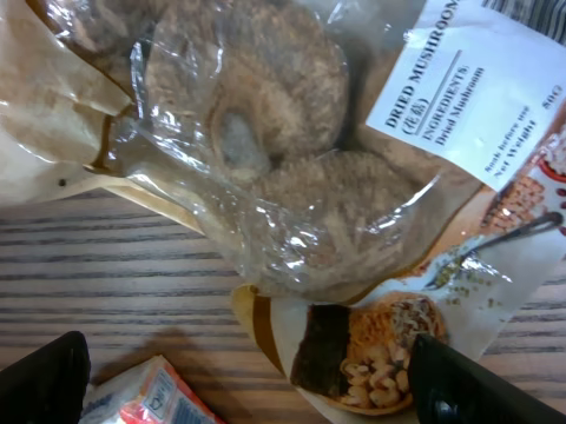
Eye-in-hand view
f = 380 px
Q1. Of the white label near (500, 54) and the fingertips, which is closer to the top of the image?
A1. the white label near (500, 54)

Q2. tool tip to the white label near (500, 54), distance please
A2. ~8.9 centimetres

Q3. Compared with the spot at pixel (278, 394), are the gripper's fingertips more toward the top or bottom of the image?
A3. top

